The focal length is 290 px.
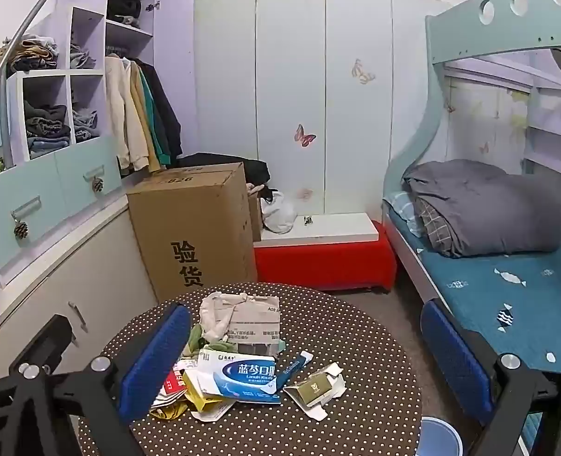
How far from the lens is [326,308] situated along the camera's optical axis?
55.5cm

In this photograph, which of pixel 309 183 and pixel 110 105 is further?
pixel 309 183

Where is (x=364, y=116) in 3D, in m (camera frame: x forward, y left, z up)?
(1.540, -0.488, 0.661)

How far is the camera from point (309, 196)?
1771 millimetres

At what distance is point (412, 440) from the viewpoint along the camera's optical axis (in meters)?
0.273

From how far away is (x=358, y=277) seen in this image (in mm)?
1573

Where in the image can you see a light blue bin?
(437, 453)

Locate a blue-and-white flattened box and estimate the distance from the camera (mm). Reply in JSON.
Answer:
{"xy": [244, 377], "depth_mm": 383}

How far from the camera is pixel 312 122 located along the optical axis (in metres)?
1.580

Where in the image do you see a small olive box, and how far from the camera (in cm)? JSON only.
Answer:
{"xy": [315, 389], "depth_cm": 34.7}

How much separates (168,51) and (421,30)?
1521 millimetres

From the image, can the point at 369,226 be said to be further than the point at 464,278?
Yes

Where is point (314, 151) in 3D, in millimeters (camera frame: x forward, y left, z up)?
(1654, -198, 455)

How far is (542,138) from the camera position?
4.153 feet

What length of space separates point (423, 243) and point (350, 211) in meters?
0.603

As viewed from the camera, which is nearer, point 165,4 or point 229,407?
point 229,407

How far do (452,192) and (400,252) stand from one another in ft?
1.445

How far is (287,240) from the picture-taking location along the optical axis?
1548 millimetres

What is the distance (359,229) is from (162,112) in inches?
49.26

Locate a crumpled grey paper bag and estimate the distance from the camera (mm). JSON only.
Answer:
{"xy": [244, 317], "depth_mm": 453}

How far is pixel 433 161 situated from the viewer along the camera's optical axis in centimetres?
159.8

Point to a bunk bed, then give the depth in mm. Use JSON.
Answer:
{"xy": [536, 298], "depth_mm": 775}
